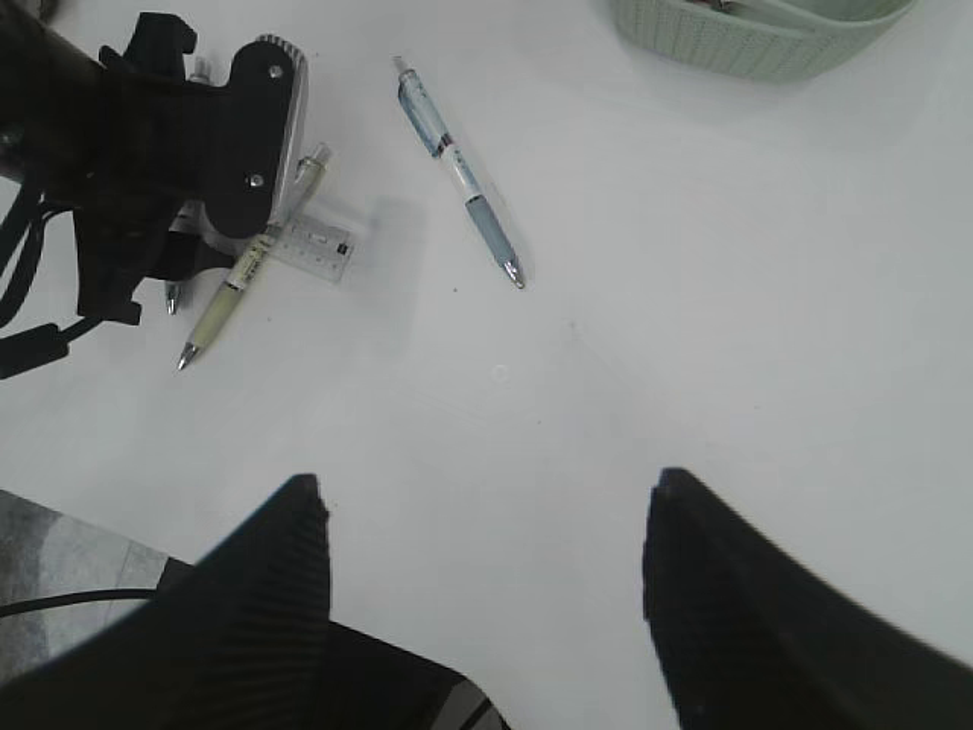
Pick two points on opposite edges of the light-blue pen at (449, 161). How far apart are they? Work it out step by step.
Real size ≈ 15.1 cm
Opposite edges: (393, 63), (522, 287)
Size in pixels = √((522 - 393)² + (287 - 63)²) = 258 px
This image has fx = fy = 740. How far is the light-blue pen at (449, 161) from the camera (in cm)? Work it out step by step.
Depth = focal length · real size / size in pixels = 740 · 15.1 / 258 = 43.3 cm
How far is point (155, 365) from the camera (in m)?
0.428
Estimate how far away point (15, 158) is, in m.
0.242
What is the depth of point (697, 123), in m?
0.410
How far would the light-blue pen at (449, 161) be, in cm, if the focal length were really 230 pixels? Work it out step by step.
Depth = focal length · real size / size in pixels = 230 · 15.1 / 258 = 13.5 cm
